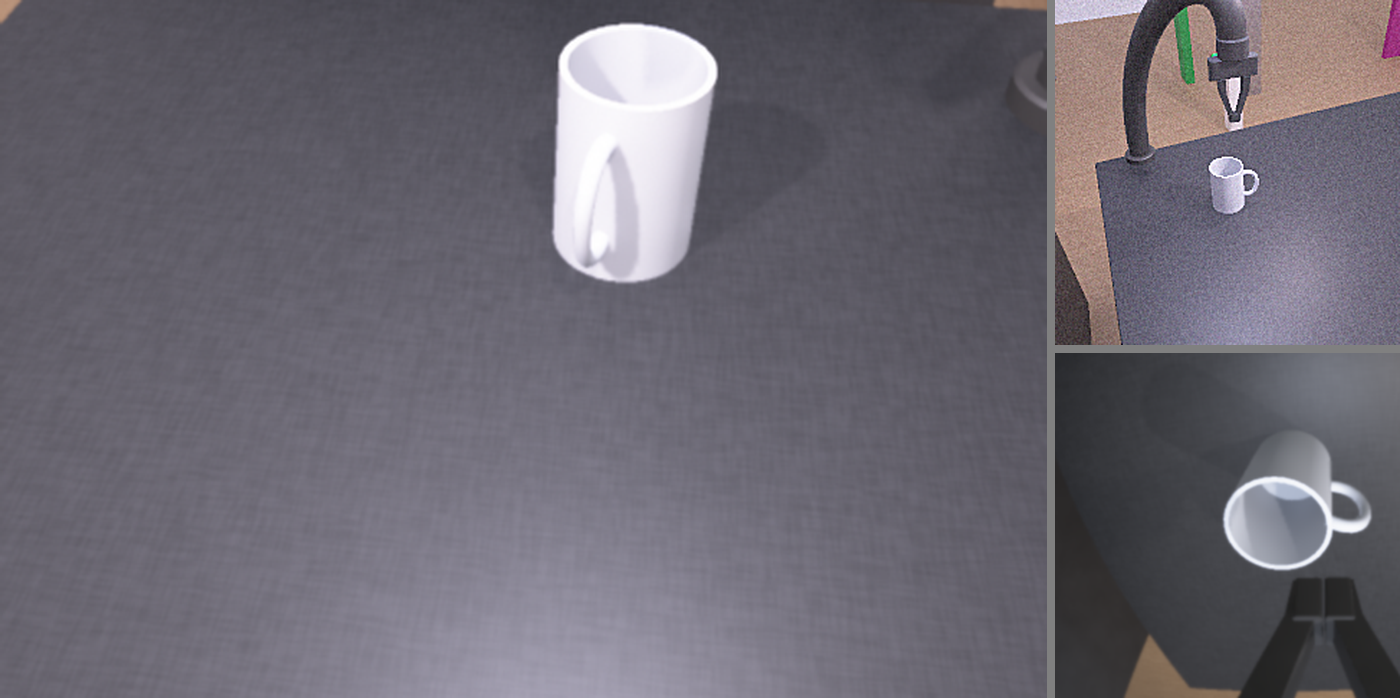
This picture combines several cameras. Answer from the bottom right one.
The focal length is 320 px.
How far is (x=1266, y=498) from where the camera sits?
0.33m

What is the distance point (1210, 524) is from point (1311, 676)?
0.36 meters

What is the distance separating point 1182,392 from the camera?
0.31 m

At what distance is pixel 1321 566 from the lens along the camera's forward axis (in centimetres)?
38.5

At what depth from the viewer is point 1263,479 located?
0.21 metres

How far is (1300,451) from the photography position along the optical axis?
25.6 cm

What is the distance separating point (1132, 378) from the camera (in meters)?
0.32

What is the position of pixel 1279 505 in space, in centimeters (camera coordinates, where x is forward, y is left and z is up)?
(33.0, -5.3, 2.0)

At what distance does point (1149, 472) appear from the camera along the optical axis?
374mm

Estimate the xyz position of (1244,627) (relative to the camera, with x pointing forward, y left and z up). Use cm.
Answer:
(48.9, -2.2, -15.9)

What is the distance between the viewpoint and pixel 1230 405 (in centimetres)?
30.7

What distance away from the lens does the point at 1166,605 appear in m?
0.50

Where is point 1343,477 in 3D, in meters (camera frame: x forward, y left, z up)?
(0.315, -0.118, 0.051)
